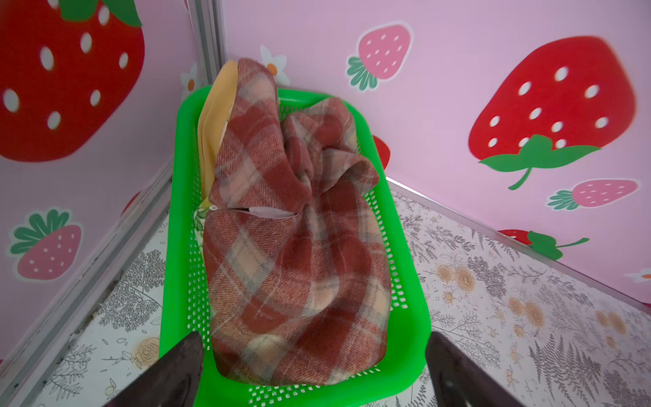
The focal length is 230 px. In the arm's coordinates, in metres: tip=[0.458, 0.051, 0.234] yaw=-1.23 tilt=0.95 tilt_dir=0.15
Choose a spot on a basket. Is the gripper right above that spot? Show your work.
Basket: at (176, 282)
Spot straight below the gripper: (274, 339)
Gap right in the image ~ -0.095 m
Gap up in the image ~ 0.045 m
Image right, in the arm's axes = (cos(yaw), sin(yaw)) = (cos(-1.23), sin(-1.23)) = (0.334, -0.942)
Image up, in the arm's axes = (-sin(yaw), cos(yaw)) = (0.942, 0.334)
Move = gap right * image right + gap up * image up = -0.095 * (0.334, -0.942) + 0.045 * (0.942, 0.334) = (0.011, 0.105) m
Goal = tip + move = (0.458, 0.051) + (0.011, 0.105) = (0.469, 0.156) m
Distance to move = sqrt(0.011**2 + 0.105**2) = 0.106 m
Lined up (within 0.02 m)? 0.106 >= 0.02, so no
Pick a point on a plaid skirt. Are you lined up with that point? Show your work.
Plaid skirt: at (292, 253)
Spot straight below the gripper: (274, 339)
Gap right in the image ~ 0.006 m
Gap up in the image ~ 0.069 m
Image right, in the arm's axes = (cos(yaw), sin(yaw)) = (cos(-1.23), sin(-1.23)) = (0.334, -0.942)
Image up, in the arm's axes = (-sin(yaw), cos(yaw)) = (0.942, 0.334)
Move = gap right * image right + gap up * image up = 0.006 * (0.334, -0.942) + 0.069 * (0.942, 0.334) = (0.067, 0.017) m
Goal = tip + move = (0.458, 0.051) + (0.067, 0.017) = (0.525, 0.068) m
Distance to move = sqrt(0.067**2 + 0.017**2) = 0.069 m
Lined up (within 0.02 m)? 0.069 >= 0.02, so no
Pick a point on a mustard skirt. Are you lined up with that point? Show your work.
Mustard skirt: at (211, 119)
Spot straight below the gripper: (274, 339)
Gap right in the image ~ -0.093 m
Gap up in the image ~ 0.214 m
Image right, in the arm's axes = (cos(yaw), sin(yaw)) = (cos(-1.23), sin(-1.23)) = (0.334, -0.942)
Image up, in the arm's axes = (-sin(yaw), cos(yaw)) = (0.942, 0.334)
Move = gap right * image right + gap up * image up = -0.093 * (0.334, -0.942) + 0.214 * (0.942, 0.334) = (0.171, 0.159) m
Goal = tip + move = (0.458, 0.051) + (0.171, 0.159) = (0.629, 0.210) m
Distance to move = sqrt(0.171**2 + 0.159**2) = 0.233 m
Lined up (within 0.02 m)? 0.233 >= 0.02, so no
